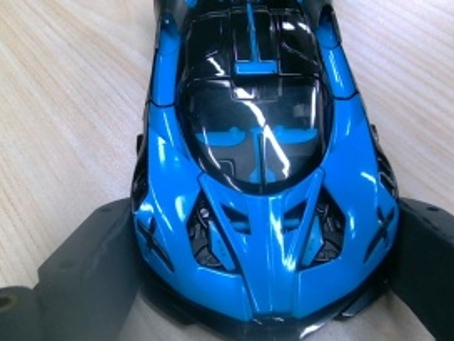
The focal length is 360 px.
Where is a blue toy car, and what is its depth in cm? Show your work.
Position in the image: (264, 188)
Opposite edges: (136, 171), (391, 171)
Apparent size = 391 - 136 = 255 px
Physical size: about 6.0 cm
Depth = focal length * physical size / apparent size = 360 * 6.0 / 255 = 8.5 cm
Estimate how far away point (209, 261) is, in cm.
8.8
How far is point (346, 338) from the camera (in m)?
0.096
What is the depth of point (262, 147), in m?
0.086
